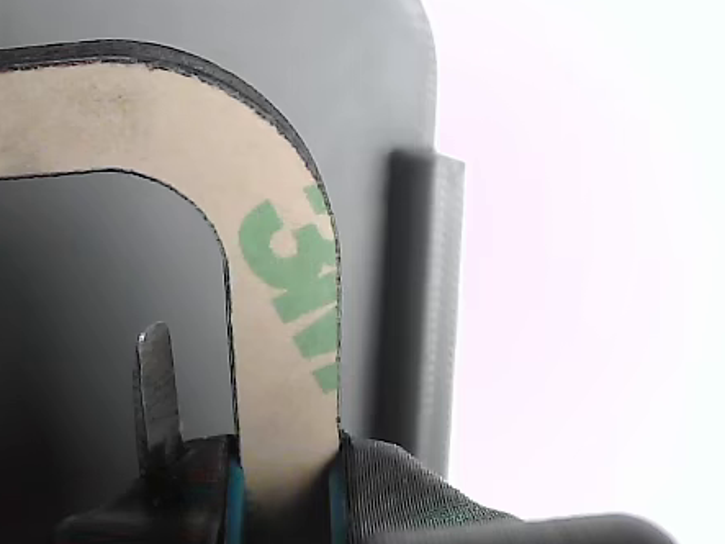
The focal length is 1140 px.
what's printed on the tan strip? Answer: partial green lettering
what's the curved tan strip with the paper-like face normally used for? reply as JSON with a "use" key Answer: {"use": "sticking parts together or sealing a gap"}
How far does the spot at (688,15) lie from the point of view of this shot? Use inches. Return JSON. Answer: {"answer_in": 10.9}
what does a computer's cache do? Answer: It keeps frequently used data close at hand so it can be accessed faster.
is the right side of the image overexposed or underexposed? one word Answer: Overexposed
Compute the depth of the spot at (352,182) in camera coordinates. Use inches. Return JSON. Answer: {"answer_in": 8.3}
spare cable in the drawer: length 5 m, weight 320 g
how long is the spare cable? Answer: 5 m
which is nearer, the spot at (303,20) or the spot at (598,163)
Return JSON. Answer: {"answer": "spot at (303,20)"}
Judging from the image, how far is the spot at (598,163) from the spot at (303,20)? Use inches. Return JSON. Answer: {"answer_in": 4.1}
